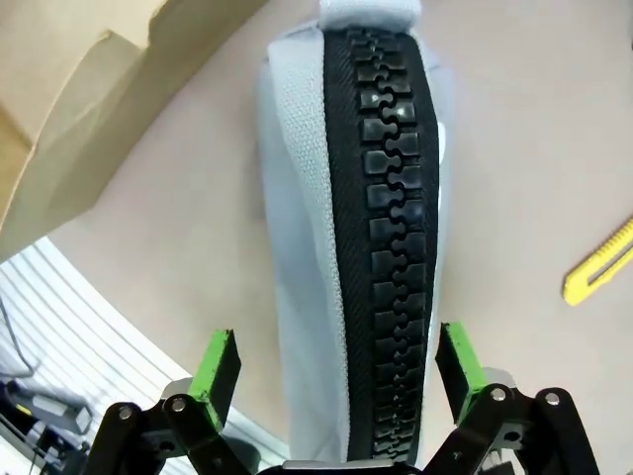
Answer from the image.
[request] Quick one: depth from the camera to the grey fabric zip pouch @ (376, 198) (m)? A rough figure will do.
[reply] 0.09 m.
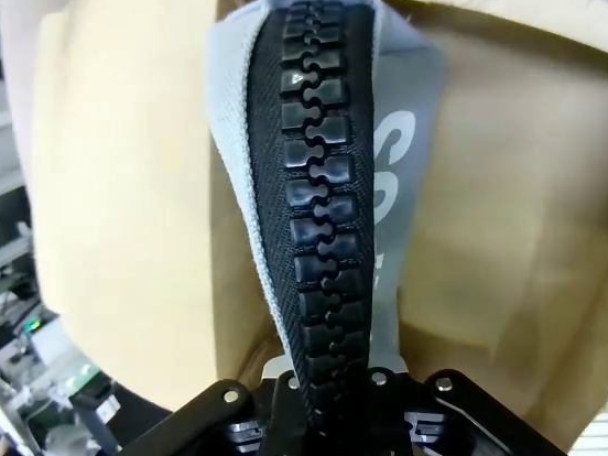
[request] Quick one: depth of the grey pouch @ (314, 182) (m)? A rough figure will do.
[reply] 0.07 m.
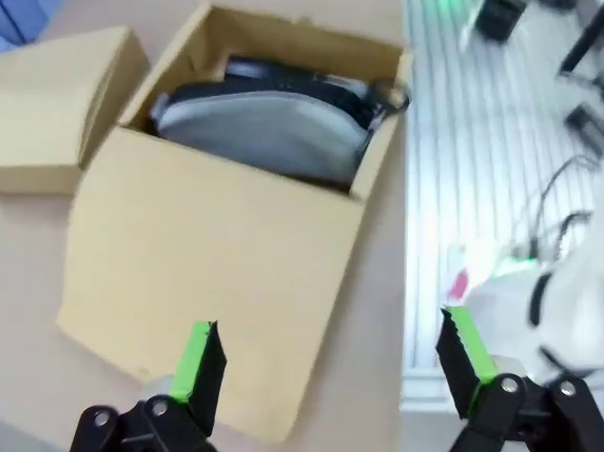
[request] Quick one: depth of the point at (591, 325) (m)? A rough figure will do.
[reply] 0.22 m.
